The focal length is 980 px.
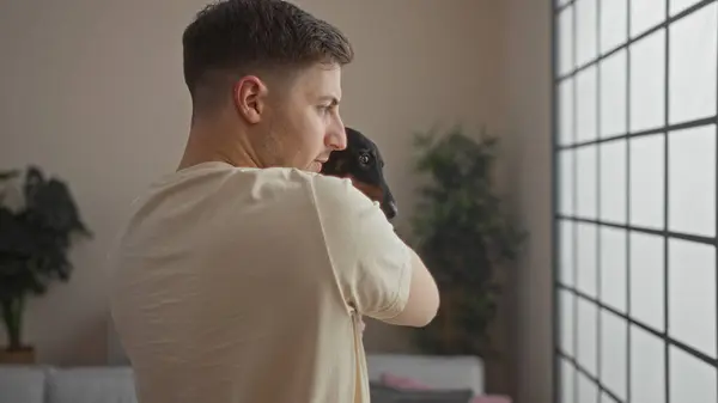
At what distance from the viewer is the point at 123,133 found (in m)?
4.46

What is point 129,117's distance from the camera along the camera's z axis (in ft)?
14.6

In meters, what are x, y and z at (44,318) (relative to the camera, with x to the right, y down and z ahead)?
(-1.44, 0.54, 4.49)

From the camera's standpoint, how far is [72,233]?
4.47 meters

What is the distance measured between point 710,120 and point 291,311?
1554mm

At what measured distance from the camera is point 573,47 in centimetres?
351

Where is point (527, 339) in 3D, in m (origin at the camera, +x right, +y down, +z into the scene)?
(0.72, 0.59, 4.21)

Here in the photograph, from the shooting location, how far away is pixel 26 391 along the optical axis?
11.7 ft

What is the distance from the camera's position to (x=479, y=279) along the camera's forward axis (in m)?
4.11

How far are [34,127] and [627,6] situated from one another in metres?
2.79

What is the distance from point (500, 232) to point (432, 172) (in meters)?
0.39

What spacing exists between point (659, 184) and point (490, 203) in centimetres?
162

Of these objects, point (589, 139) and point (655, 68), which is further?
point (589, 139)

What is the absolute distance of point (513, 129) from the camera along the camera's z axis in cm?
438

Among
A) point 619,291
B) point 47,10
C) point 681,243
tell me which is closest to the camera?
point 681,243

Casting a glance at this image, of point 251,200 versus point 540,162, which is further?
point 540,162

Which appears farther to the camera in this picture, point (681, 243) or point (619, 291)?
point (619, 291)

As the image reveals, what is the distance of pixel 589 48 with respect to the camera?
3291 millimetres

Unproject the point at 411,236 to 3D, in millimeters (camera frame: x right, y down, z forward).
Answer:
(225, 150, 4238)

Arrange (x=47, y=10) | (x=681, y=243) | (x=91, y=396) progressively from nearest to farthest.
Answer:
(x=681, y=243) → (x=91, y=396) → (x=47, y=10)

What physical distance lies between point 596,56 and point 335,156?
232cm

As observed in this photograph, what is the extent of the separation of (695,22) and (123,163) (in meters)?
2.90

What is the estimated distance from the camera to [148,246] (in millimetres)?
920
